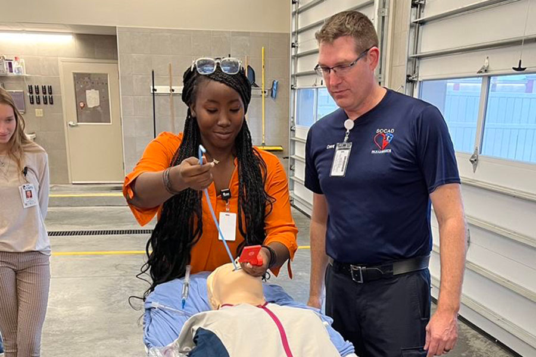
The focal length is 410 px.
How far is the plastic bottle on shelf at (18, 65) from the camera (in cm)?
650.8
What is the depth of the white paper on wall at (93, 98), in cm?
700.4
